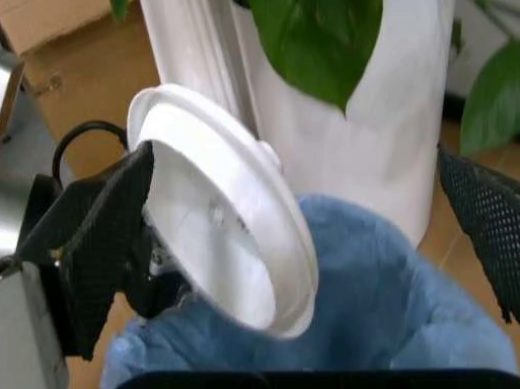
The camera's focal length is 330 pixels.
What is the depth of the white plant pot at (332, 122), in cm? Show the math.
Real span ≈ 31.7 cm
Edges: (259, 135), (441, 105)
Span in the image = √((441 − 259)² + (135 − 105)²) = 184 px
Distance = focal length × real span / span in the image = 330 × 31.7 / 184 = 56.9 cm
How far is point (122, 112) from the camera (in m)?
0.968
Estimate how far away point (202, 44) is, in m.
0.800
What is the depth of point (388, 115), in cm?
49.4
